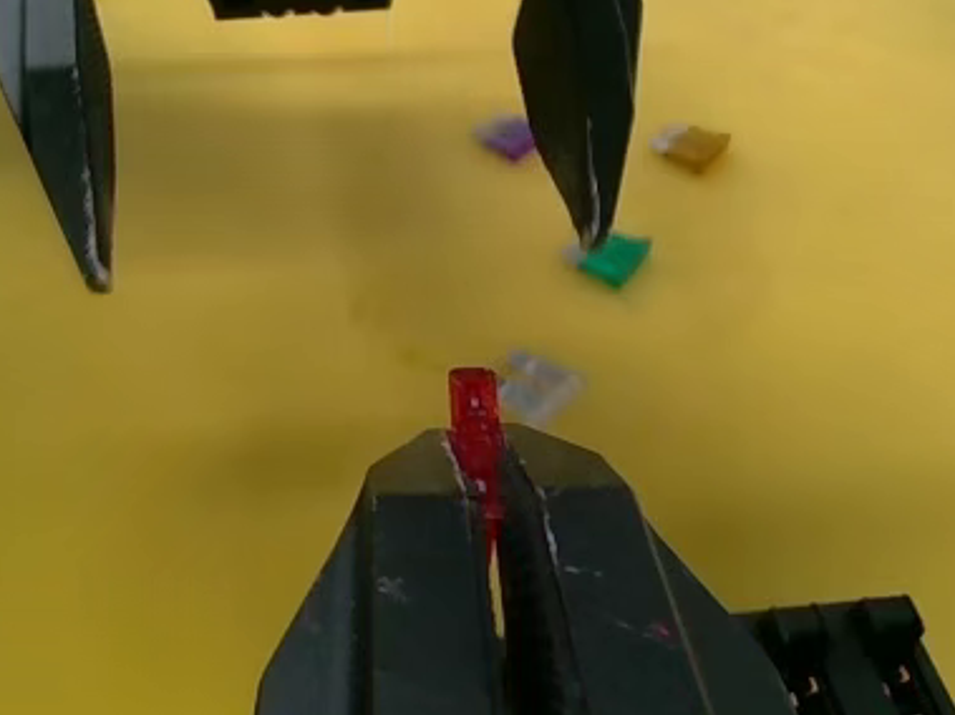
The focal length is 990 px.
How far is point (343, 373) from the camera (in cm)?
20.5
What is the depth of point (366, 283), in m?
0.223
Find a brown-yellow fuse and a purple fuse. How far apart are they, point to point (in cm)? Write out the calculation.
Brown-yellow fuse: at (684, 147), depth ≈ 26.8 cm
Purple fuse: at (505, 134), depth ≈ 26.8 cm
Difference across the image ≈ 4.9 cm
Depth difference = 26.8 − 26.8 = 0.0 cm
Straight-line distance = √(difference across the image² + depth difference²) = √(4.9² + 0.0²) = 4.9 cm
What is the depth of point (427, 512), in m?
0.075
